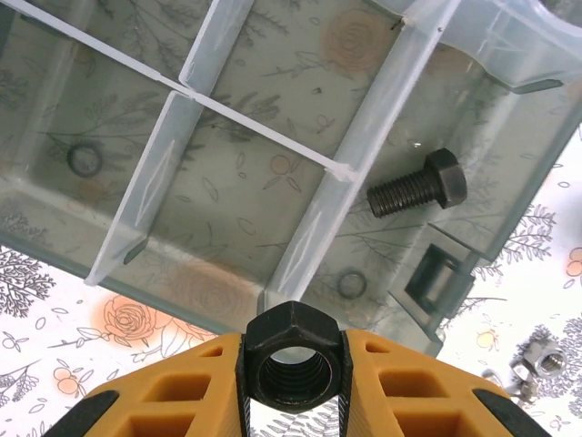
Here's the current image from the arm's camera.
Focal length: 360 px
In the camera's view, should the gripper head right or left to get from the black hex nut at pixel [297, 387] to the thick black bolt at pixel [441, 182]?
right
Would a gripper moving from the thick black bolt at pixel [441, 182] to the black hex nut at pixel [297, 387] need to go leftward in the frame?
yes
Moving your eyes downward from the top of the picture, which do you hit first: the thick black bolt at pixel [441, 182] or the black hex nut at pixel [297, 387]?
the thick black bolt
